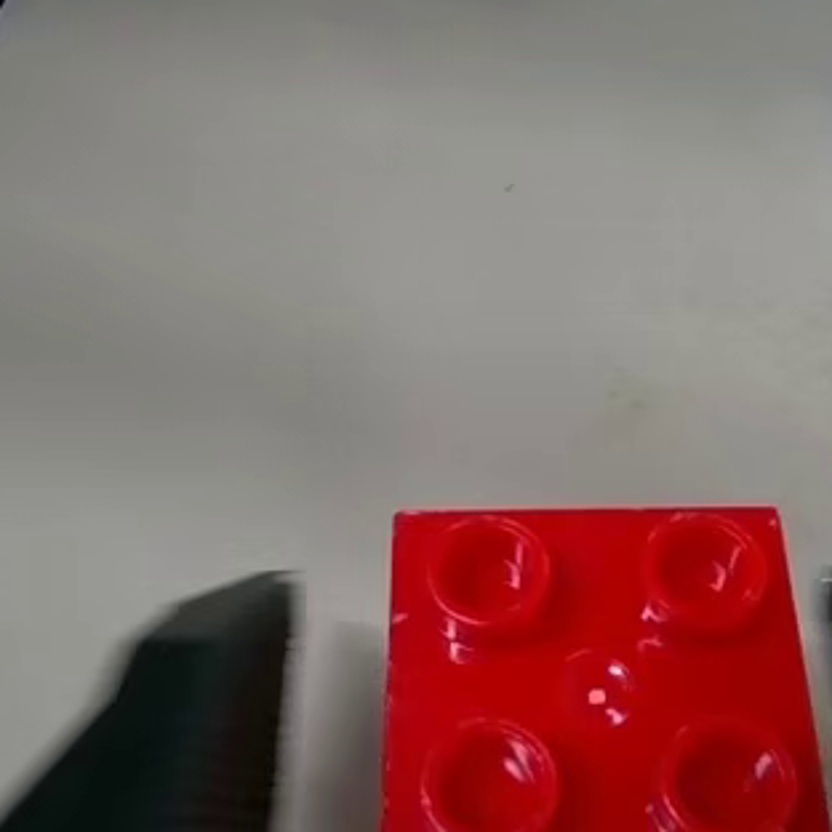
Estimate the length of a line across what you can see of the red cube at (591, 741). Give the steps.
Physical size ≈ 3.3 cm
Edge pixels: (386, 744), (815, 739)
Apparent size = √((815 − 386)² + (744 − 739)²) = 429 px
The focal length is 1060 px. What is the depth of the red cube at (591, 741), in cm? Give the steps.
Distance from the camera = focal length × physical size ÷ apparent size = 1060 × 3.3 ÷ 429 = 8.2 cm
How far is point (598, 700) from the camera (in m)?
0.08
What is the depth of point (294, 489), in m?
0.12
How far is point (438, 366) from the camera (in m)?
0.13
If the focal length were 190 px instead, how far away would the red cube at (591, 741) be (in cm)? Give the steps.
Distance from the camera = focal length × physical size ÷ apparent size = 190 × 3.3 ÷ 429 = 1.5 cm
